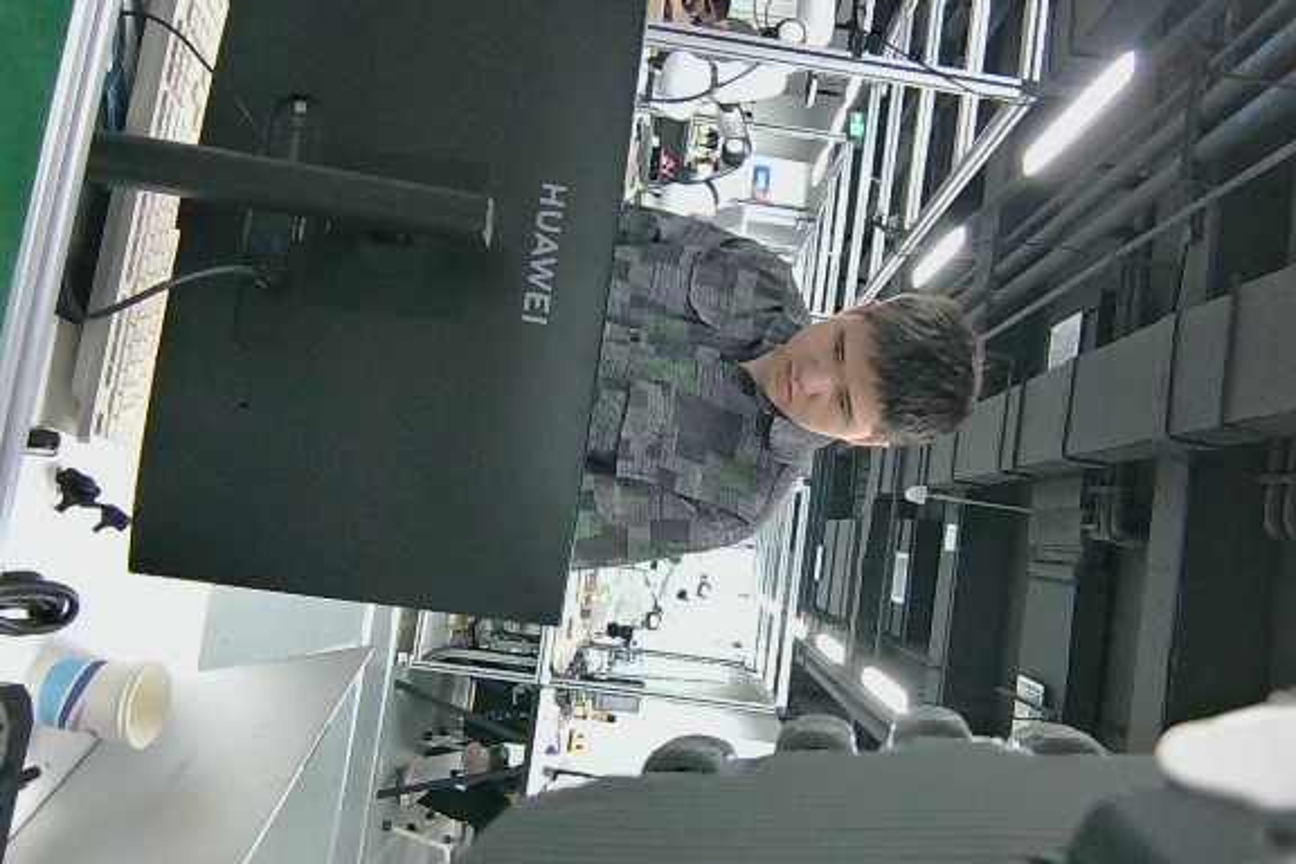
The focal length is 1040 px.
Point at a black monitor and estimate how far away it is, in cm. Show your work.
Location: (367, 424)
Edge pixels: (181, 226), (607, 287)
Apparent size = sqrt((607 - 181)**2 + (287 - 226)**2) = 430 px
Physical size ~ 32.1 cm
Depth = focal length * physical size / apparent size = 1040 * 32.1 / 430 = 77.6 cm
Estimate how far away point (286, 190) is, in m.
0.69
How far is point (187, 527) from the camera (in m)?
0.76
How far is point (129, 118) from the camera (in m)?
0.78
